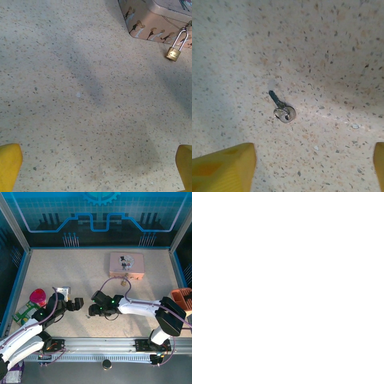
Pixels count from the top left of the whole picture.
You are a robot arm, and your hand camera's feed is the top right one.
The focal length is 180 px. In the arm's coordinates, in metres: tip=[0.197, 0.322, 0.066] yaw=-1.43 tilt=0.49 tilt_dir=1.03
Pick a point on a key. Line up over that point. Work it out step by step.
Key: at (282, 109)
Spot straight below the gripper: (339, 120)
Offset right in the picture ~ -0.049 m
Offset up in the picture ~ 0.005 m
Picture right, in the arm's axes = (cos(yaw), sin(yaw)) = (cos(-1.43), sin(-1.43)) = (0.140, -0.990)
Picture up, in the arm's axes = (-sin(yaw), cos(yaw)) = (0.990, 0.140)
Move = offset right * picture right + offset up * picture up = -0.049 * (0.140, -0.990) + 0.005 * (0.990, 0.140) = (-0.002, 0.049) m
Goal = tip + move = (0.197, 0.322) + (-0.002, 0.049) = (0.195, 0.371) m
Distance to move = sqrt((-0.002)**2 + 0.049**2) = 0.049 m
Lined up before the move (within 0.02 m)? 0.049 >= 0.02, so no
